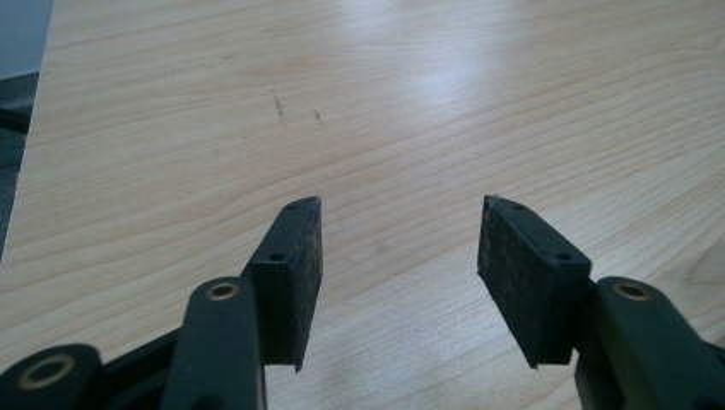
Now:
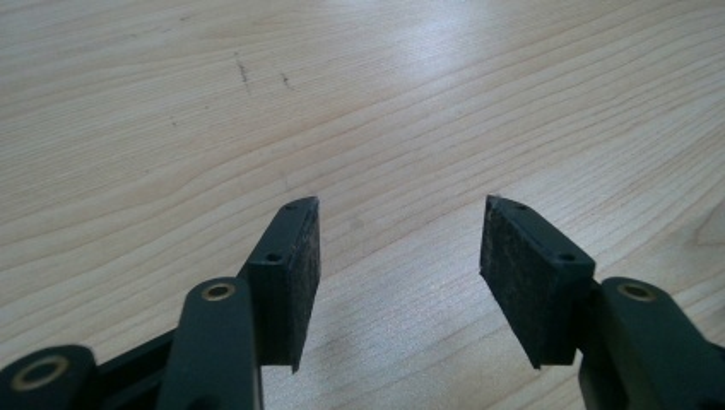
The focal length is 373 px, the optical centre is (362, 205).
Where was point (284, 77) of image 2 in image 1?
[316, 114]
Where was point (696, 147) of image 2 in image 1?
[691, 195]
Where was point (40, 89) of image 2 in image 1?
[97, 114]
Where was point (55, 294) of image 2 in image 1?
[107, 298]
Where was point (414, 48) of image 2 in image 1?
[434, 93]
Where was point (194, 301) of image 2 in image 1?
on the gripper
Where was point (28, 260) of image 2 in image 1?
[83, 266]
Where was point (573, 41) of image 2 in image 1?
[579, 94]
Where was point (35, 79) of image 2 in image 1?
[93, 105]
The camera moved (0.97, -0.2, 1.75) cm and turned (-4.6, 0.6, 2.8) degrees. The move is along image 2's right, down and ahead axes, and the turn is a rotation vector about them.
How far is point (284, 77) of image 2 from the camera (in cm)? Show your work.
In image 1: (316, 114)
Lens distortion: small
Without the rotation = (316, 114) rotated by (4.6, -0.6, -2.8) degrees = (306, 84)
Disparity in x = 306 − 284 = 22 px
Pixels from centre = 306 − 362 = -56 px
Depth = (focal length × move right − pixels from centre × move ahead) ÷ disparity = (373 × 0.97 − (-56) × 1.75) ÷ 22 = (361.81 − (-98)) ÷ 22 = 459.81 ÷ 22 = 20.9 cm
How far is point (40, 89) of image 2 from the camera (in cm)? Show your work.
In image 1: (97, 114)
Lens distortion: small
Without the rotation = (97, 114) rotated by (4.6, -0.6, -2.8) degrees = (80, 94)
Disparity in x = 80 − 40 = 40 px
Pixels from centre = 80 − 362 = -282 px
Depth = (focal length × move right − pixels from centre × move ahead) ÷ disparity = (373 × 0.97 − (-282) × 1.75) ÷ 40 = (361.81 − (-493.5)) ÷ 40 = 855.31 ÷ 40 = 21.4 cm
